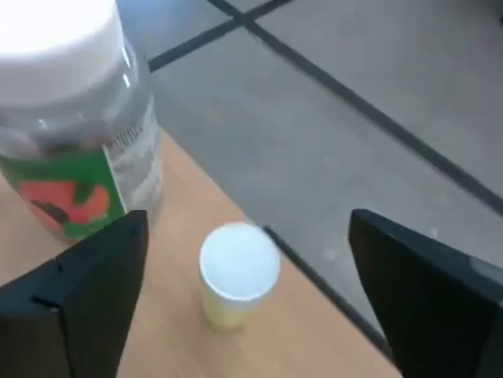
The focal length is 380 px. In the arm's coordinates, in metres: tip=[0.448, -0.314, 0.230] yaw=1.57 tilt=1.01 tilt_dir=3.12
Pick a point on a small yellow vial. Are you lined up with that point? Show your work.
Small yellow vial: pixel (236, 267)
Where the gripper would land if lowered vertically: (252, 256)
Offset right in the picture ≈ -0.005 m
Offset up in the picture ≈ -0.003 m
Picture right, in the arm's axes = (cos(yaw), sin(yaw)) = (cos(1.57), sin(1.57)) = (0.001, 1.000)
Picture up, in the arm's axes = (-sin(yaw), cos(yaw)) = (-1.000, 0.001)
Move = offset right × picture right + offset up × picture up = -0.005 × (0.001, 1.000) + (-0.003) × (-1.000, 0.001) = (0.003, -0.005) m
New position = tip + move = (0.448, -0.314) + (0.003, -0.005) = (0.451, -0.319) m
Length of the move = √(0.003² + (-0.005)²) = 0.006 m
Lined up (within 0.02 m)? 0.006 < 0.02, so yes
